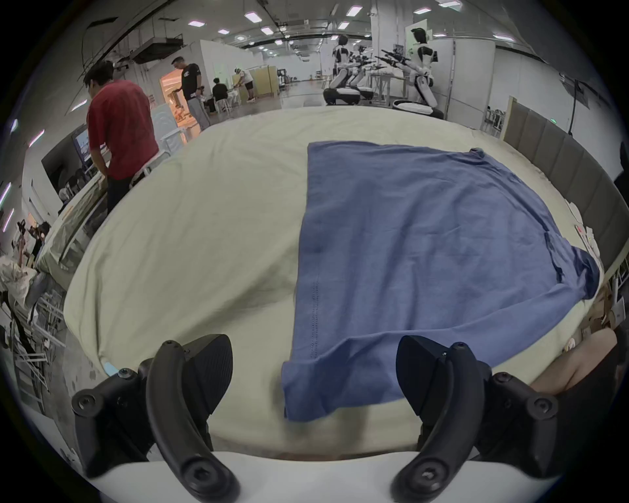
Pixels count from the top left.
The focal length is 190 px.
Taking depth into account, the spot at pixel [374, 139] and the spot at pixel [310, 328] are forty-six centimetres apart.
Taking depth into account, the spot at pixel [236, 336] and the spot at pixel [396, 240] are nineteen centimetres apart.
Taking depth into account, the spot at pixel [276, 366] and the spot at pixel [369, 262] are thirteen centimetres apart.
The spot at pixel [396, 240] is at a depth of nineteen centimetres.
The distance between the lens and the spot at pixel [369, 262] is eighteen centimetres.
